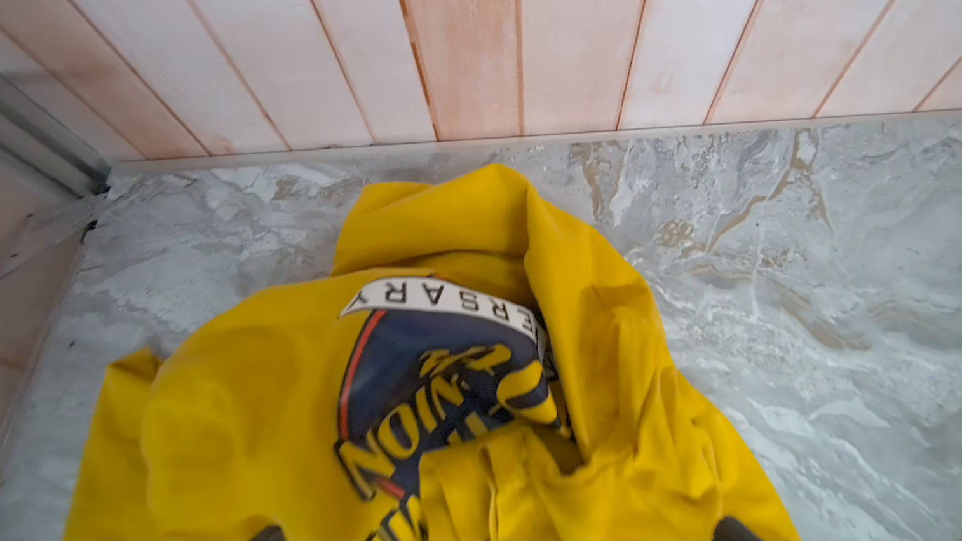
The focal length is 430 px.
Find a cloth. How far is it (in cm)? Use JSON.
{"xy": [576, 484], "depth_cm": 15.9}
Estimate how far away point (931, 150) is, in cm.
26.8
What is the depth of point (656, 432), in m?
0.172
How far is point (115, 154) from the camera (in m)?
0.345
